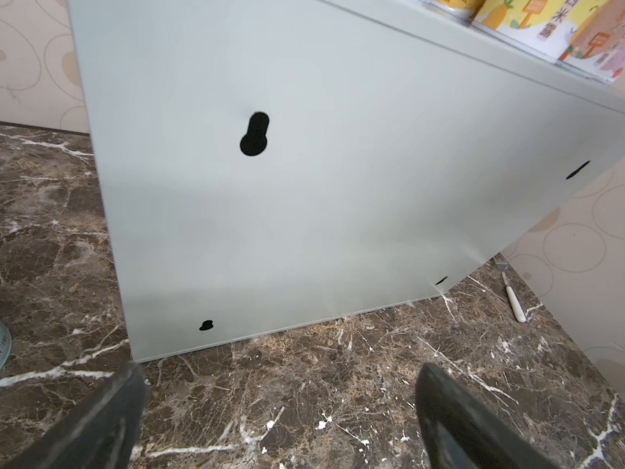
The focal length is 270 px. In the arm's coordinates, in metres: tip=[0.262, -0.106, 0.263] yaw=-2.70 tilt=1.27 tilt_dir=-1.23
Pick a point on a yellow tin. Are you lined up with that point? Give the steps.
Yellow tin: at (526, 13)
Going straight down, the gripper lands: below the image
Gap right in the image ≈ 0.161 m
Gap up in the image ≈ 0.214 m
Image right, in the arm's axes = (cos(yaw), sin(yaw)) = (cos(-2.70), sin(-2.70)) = (-0.904, -0.427)
Image up, in the arm's axes = (-sin(yaw), cos(yaw)) = (0.427, -0.904)
Move = gap right * image right + gap up * image up = 0.161 * (-0.904, -0.427) + 0.214 * (0.427, -0.904) = (-0.054, -0.262) m
Target = tip + move = (0.262, -0.106) + (-0.054, -0.262) = (0.208, -0.368) m
Distance to move = sqrt((-0.054)^2 + (-0.262)^2) = 0.268 m
Lined up (within 0.02 m)? 0.268 >= 0.02, so no
